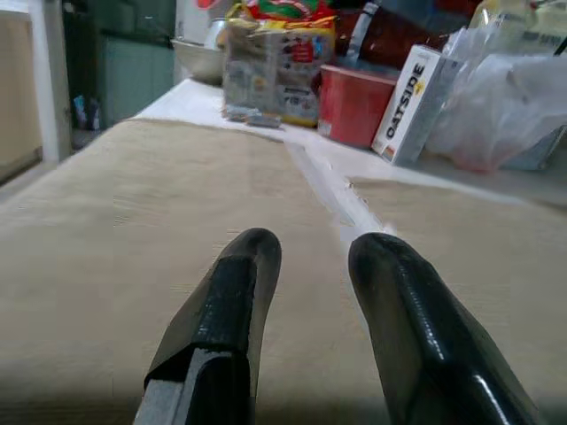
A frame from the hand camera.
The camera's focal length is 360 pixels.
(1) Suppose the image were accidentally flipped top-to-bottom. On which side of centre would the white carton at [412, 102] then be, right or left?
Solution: Right.
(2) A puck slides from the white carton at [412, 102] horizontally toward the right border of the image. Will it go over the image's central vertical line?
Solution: No.
